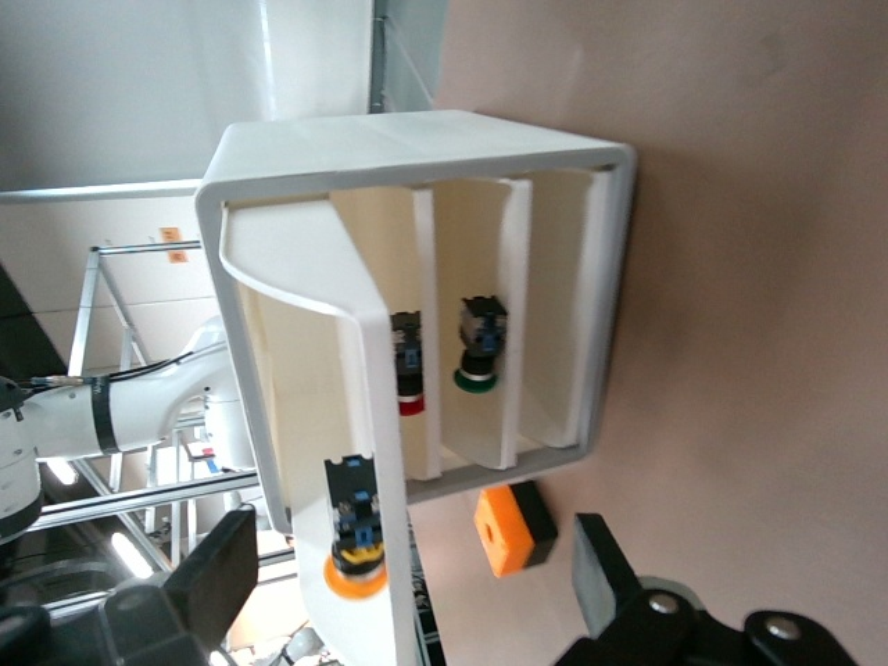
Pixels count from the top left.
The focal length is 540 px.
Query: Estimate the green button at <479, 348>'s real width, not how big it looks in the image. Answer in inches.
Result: 1.3 in
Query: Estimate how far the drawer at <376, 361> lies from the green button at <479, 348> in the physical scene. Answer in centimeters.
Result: 23.6 cm
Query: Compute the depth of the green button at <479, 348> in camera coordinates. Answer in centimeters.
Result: 43.3 cm
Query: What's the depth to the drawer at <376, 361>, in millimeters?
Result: 203 mm
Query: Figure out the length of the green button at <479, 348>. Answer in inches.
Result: 3.2 in
